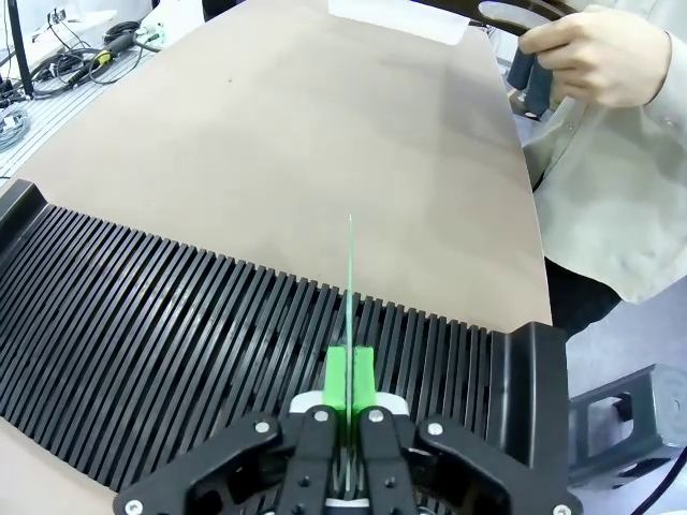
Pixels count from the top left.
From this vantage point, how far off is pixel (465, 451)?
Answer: Depth: 8.6cm.
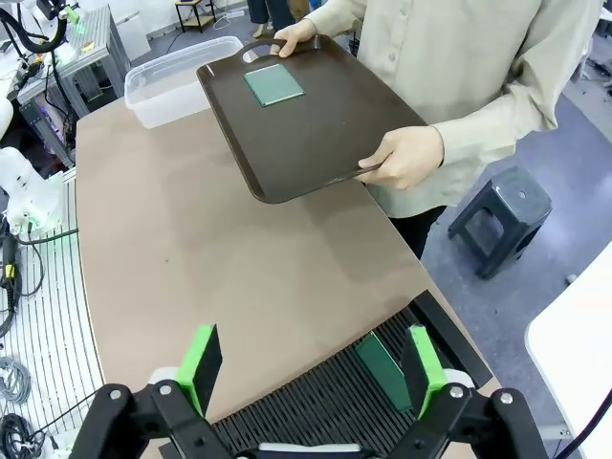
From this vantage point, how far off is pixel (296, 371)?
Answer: Depth: 50.6cm.
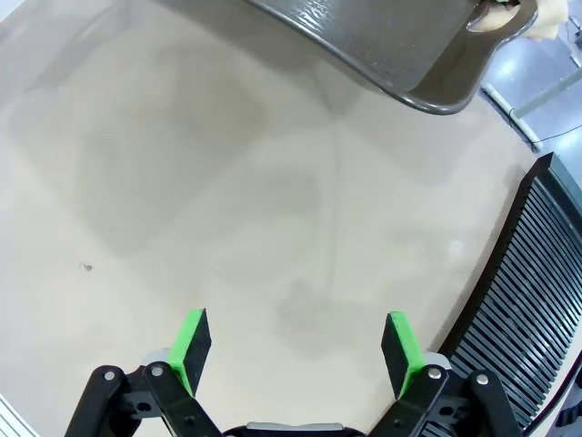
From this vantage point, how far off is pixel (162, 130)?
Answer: Depth: 26.6cm.
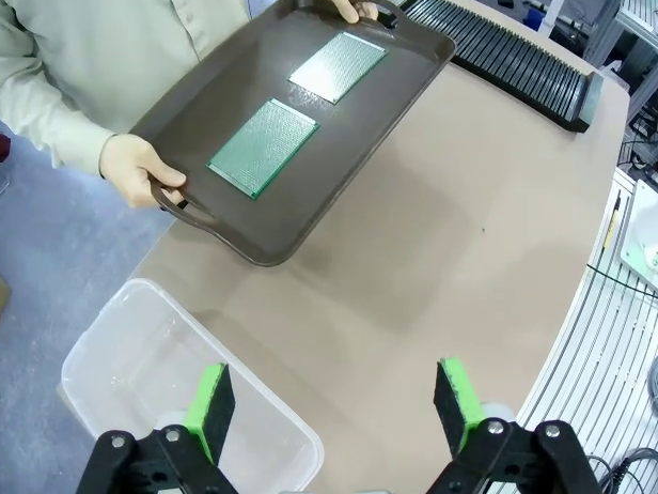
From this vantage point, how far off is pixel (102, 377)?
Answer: Depth: 47.5cm.
